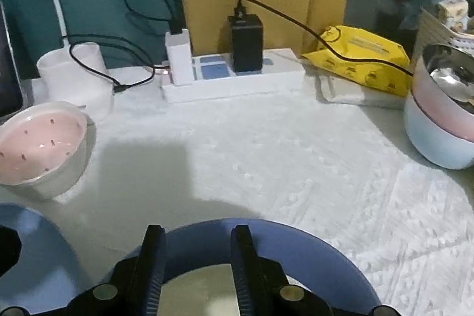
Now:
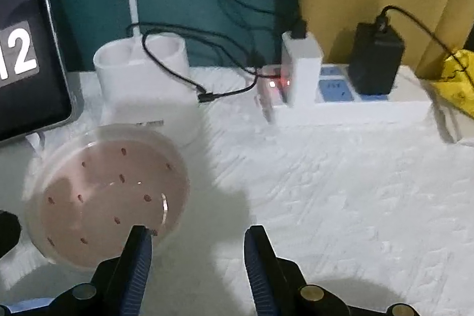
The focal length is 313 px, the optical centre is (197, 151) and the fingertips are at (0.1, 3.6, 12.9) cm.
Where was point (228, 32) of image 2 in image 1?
[136, 39]
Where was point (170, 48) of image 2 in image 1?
[88, 51]
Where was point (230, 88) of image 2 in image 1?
[138, 80]
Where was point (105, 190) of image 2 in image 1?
[41, 150]
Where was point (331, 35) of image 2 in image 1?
[211, 31]
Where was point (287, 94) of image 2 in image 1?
[172, 76]
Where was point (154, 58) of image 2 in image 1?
[76, 60]
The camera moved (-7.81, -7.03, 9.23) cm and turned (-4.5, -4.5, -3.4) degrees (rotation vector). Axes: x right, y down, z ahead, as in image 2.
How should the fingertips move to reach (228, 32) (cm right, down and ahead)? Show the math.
Same point in image 1: (136, 39)
Lens distortion: too large to triangulate
Estimated depth ~ 32.6 cm
Right of the camera ~ 3.4 cm
Down from the camera ~ -13.1 cm
From the fingertips = (right, down, depth) - fingertips = (3.4, -13.1, 32.6) - (0.1, 3.6, 12.9) = (3.3, -16.7, 19.7) cm
Between the fingers? no
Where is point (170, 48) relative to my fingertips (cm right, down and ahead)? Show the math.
Same point in image 1: (88, 51)
Lens distortion: too large to triangulate
Estimated depth ~ 29.1 cm
Right of the camera ~ -2.6 cm
Down from the camera ~ -10.0 cm
From the fingertips = (right, down, depth) - fingertips = (-2.6, -10.0, 29.1) - (0.1, 3.6, 12.9) = (-2.7, -13.6, 16.2) cm
Between the fingers? no
